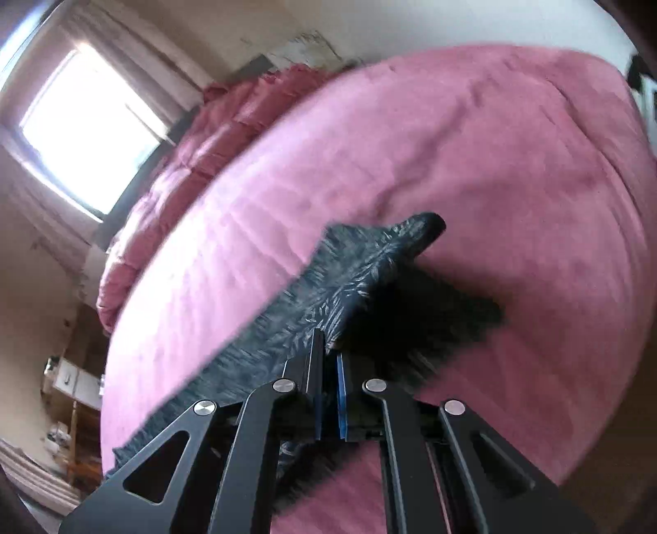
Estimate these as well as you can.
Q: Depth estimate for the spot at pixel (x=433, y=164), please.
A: 21.8 cm
